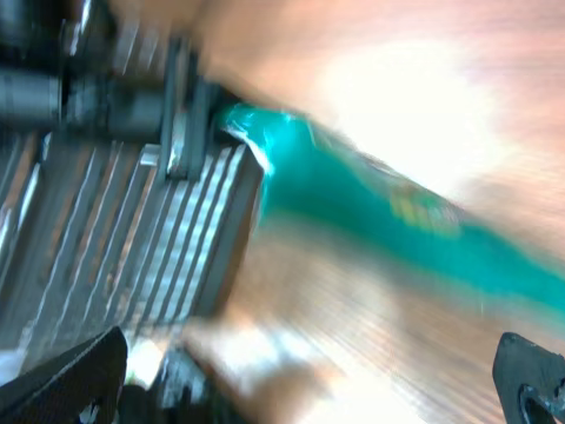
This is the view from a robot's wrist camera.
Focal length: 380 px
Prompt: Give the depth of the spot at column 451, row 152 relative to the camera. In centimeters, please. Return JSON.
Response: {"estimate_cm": 36.8}

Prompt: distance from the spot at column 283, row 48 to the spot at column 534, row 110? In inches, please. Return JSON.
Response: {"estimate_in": 15.9}

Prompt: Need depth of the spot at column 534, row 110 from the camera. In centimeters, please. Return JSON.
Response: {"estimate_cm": 32.2}

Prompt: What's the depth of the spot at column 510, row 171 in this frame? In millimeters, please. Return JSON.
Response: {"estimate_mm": 325}

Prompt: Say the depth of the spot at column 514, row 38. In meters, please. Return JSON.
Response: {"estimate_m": 0.351}

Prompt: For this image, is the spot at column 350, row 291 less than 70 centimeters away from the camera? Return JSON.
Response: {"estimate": true}

